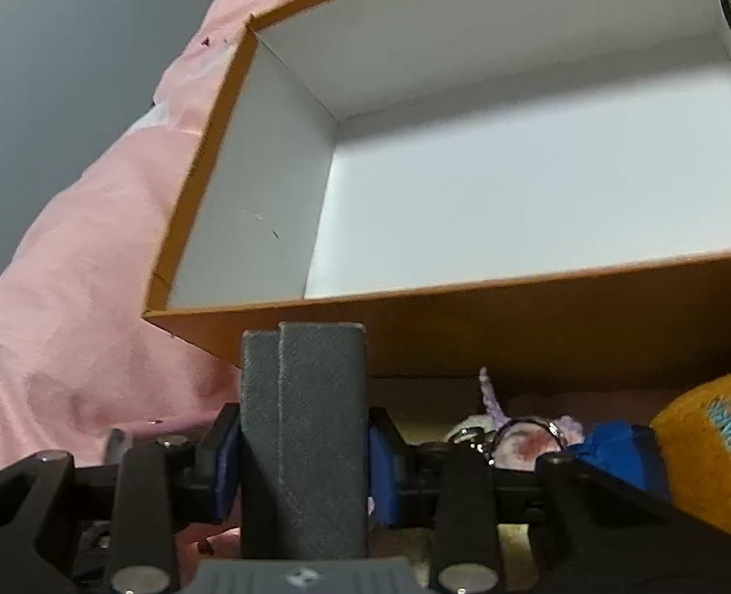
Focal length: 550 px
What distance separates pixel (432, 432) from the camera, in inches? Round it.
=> 10 inches
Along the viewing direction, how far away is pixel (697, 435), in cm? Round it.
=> 12 centimeters
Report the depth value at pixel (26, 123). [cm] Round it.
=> 115 centimeters
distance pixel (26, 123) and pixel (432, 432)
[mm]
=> 1347 millimeters
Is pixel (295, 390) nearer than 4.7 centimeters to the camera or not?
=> no
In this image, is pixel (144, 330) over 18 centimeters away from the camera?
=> yes
